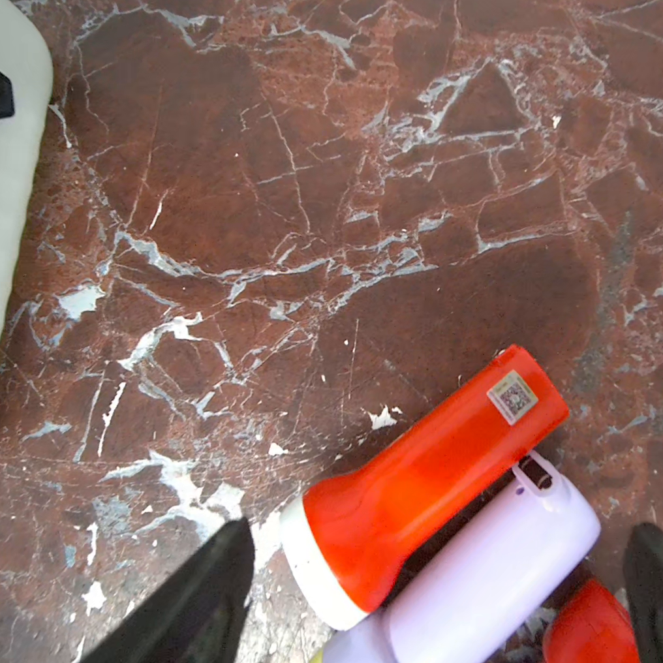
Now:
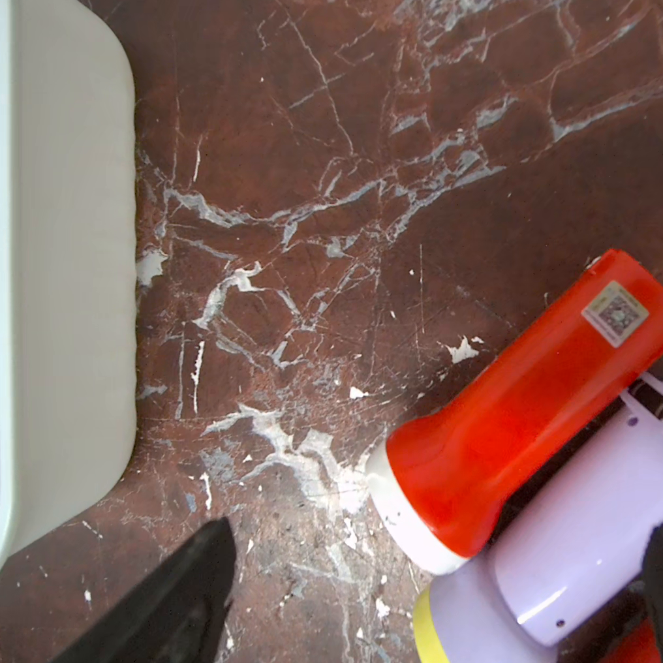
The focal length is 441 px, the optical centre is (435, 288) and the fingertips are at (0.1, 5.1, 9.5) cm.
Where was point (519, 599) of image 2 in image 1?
[409, 656]
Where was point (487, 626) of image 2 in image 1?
out of view
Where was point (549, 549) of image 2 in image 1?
[440, 606]
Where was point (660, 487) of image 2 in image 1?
[538, 551]
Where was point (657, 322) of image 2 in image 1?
[544, 408]
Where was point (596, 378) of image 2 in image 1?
[493, 451]
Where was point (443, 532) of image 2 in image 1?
[348, 583]
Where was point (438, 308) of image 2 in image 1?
[365, 378]
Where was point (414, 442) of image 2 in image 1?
[332, 496]
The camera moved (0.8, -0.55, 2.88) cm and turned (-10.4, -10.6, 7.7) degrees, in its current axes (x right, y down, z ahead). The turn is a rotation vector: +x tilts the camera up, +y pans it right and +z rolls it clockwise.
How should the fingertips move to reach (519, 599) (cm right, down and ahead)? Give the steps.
Match in image 1: (409, 656)
Lens distortion: small
Without the rotation = (409, 656) rotated by (10.4, 10.6, -7.7) degrees = (529, 536)
Parallax in y = 536 - 599 = -63 px
Pixels from centre = 536 - 288 = 248 px
Depth = (focal length * move down - pixels from centre * move ahead) / parallax = (441 * (-0.55) - 248 * 2.88) / (-63) = (-242.55 - 714.24) / (-63) = -956.79 / (-63) = 15.2 cm
Right of the camera ~ 2.9 cm
Down from the camera ~ 10.0 cm
Offset = (right, down, depth) - fingertips = (2.9, 10.0, 15.2) - (0.1, 5.1, 9.5) = (2.8, 4.9, 5.7) cm
Between the fingers? no
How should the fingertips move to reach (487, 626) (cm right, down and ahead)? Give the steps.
Match in image 1: out of view, so can't triangulate
Depth by eye ~ 14.9 cm
Right of the camera ~ 1.8 cm
Down from the camera ~ 10.6 cm
Offset = (right, down, depth) - fingertips = (1.8, 10.6, 14.9) - (0.1, 5.1, 9.5) = (1.7, 5.5, 5.4) cm
Between the fingers? no
